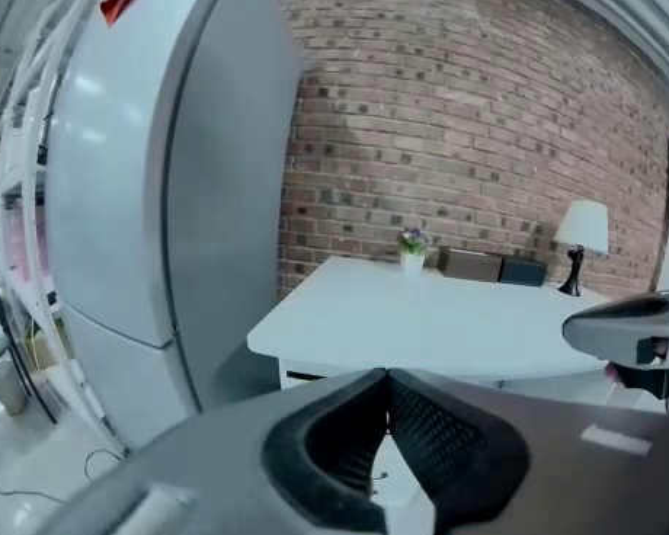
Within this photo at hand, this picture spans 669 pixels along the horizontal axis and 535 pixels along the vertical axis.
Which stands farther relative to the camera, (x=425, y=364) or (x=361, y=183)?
(x=361, y=183)

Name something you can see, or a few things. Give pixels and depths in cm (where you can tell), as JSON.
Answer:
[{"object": "tall grey fridge", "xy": [167, 170]}, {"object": "brick wall", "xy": [503, 112], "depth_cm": 59.7}]

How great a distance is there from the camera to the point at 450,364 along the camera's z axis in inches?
10.23

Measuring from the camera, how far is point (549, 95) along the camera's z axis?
513 millimetres

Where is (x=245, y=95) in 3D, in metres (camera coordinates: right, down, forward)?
(-0.229, -0.396, 0.440)

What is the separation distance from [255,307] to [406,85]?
0.97 meters

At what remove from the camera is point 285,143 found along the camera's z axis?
0.73 metres

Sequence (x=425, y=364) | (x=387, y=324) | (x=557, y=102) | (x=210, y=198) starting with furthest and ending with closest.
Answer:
1. (x=557, y=102)
2. (x=210, y=198)
3. (x=387, y=324)
4. (x=425, y=364)

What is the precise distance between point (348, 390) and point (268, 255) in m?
0.74

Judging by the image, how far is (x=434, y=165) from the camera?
28.17 inches

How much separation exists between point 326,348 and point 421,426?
9.28 inches

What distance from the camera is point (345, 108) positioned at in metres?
0.73

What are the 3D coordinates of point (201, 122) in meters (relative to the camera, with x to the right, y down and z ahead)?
(-0.258, -0.259, 0.350)

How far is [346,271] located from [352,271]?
0.02m

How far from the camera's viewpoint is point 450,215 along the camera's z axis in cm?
74.7

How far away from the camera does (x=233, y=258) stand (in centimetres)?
56.2

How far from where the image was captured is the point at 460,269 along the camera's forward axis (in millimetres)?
660

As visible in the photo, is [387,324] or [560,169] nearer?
[387,324]
